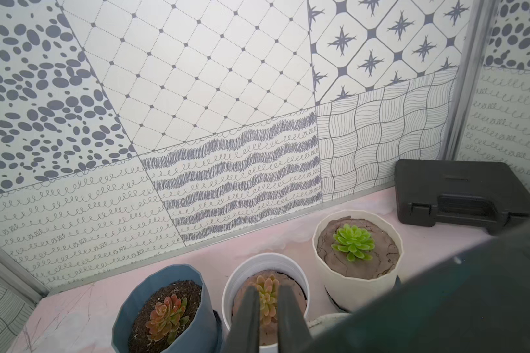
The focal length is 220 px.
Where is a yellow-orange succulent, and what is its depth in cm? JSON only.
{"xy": [265, 282], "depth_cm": 32.9}
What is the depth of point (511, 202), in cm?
43.3
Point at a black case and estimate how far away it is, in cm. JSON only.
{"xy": [460, 193], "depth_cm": 47.5}
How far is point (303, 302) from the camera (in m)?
0.318
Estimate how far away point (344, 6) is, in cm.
43.3
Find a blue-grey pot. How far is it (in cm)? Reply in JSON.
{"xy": [193, 341], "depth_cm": 30.7}
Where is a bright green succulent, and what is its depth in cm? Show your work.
Pixel: (352, 242)
Endpoints: (348, 260), (358, 227)
Apparent size = sqrt((358 - 348)^2 + (260 - 227)^2) = 34 px
True size ≈ 5.3 cm
Distance from the camera = focal length * true size / apparent size = 220 * 5.3 / 34 = 34.3 cm
